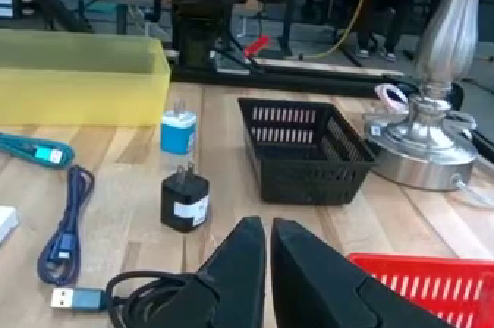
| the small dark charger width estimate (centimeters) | 3.7 |
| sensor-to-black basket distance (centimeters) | 55.9 |
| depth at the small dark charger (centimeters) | 38.4 |
